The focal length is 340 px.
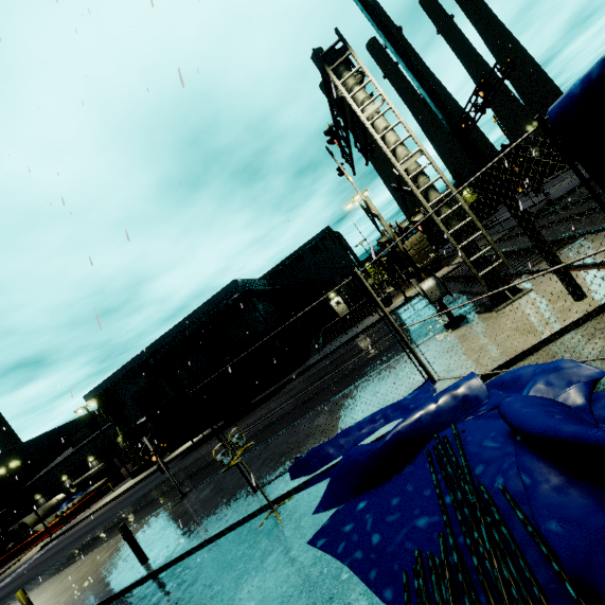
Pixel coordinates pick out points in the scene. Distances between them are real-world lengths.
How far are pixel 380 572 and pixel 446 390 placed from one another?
10.1 ft

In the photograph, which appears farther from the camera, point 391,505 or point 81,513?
point 81,513

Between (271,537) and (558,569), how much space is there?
504 cm

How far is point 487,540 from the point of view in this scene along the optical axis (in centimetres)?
295

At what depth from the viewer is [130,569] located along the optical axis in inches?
366

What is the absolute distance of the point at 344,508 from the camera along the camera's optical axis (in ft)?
17.7

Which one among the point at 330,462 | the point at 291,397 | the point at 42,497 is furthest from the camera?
the point at 42,497

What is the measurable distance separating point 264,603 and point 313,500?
2002 millimetres

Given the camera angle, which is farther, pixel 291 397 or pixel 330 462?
pixel 291 397

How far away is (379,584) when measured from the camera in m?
3.59

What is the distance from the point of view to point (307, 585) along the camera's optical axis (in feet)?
14.4

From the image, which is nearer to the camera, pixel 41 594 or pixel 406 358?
pixel 406 358

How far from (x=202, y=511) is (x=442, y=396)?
8.17 meters

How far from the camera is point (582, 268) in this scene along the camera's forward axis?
7938 millimetres

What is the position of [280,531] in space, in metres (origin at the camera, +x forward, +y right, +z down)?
(6.19, -0.40, 4.25)

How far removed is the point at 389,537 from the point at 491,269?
7501 millimetres

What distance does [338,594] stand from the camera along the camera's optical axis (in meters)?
3.90

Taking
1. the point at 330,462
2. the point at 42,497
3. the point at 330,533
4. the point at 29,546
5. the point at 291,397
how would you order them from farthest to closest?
the point at 42,497 → the point at 29,546 → the point at 291,397 → the point at 330,462 → the point at 330,533

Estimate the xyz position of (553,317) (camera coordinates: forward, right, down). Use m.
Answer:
(6.62, 5.03, 0.31)

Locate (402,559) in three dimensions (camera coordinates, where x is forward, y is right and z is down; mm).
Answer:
(3697, 1123, 2893)

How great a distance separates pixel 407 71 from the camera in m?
7.00

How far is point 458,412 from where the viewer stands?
5455 mm

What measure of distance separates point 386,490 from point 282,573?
1976 mm
